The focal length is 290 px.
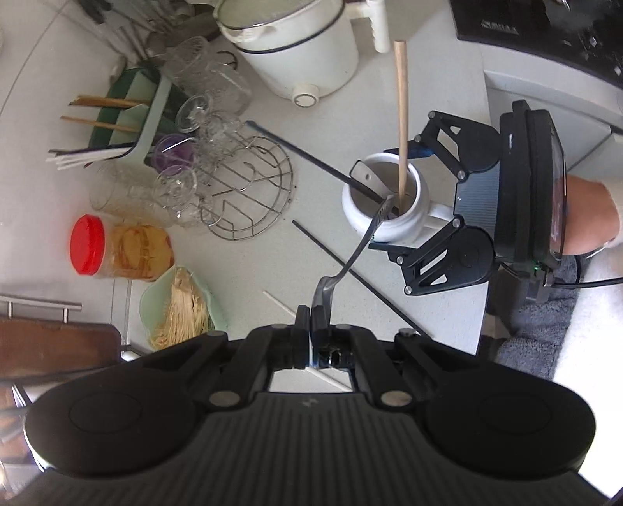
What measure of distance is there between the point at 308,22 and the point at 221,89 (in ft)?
0.564

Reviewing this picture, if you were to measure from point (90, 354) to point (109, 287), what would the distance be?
151 millimetres

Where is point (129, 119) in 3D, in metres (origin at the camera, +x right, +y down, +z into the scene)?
(-0.290, -0.200, 0.366)

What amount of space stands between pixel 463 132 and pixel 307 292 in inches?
10.97

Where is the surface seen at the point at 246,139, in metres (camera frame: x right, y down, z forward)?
(-0.107, -0.175, 0.453)

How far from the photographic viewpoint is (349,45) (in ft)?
1.159

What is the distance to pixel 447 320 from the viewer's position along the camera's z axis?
332 millimetres

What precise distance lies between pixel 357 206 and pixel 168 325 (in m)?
0.310

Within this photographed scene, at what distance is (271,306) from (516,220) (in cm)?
33.2

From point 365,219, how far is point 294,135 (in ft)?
0.785

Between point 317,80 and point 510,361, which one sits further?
point 317,80

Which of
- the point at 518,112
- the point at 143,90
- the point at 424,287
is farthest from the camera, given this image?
the point at 143,90

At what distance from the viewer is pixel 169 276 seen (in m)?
0.396

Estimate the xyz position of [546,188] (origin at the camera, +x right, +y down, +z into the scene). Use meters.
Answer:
(0.144, -0.035, 0.132)

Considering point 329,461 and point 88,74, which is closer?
point 329,461

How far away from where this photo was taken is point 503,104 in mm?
374

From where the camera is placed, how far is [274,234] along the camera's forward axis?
420 millimetres

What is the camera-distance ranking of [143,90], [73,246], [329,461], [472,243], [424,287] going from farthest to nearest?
[143,90] → [73,246] → [424,287] → [472,243] → [329,461]

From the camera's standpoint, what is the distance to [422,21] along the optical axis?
0.392m

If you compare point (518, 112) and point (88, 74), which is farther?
point (88, 74)

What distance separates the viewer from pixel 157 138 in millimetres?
392

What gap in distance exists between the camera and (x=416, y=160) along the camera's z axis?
1.218 ft

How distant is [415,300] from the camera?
34.9 cm
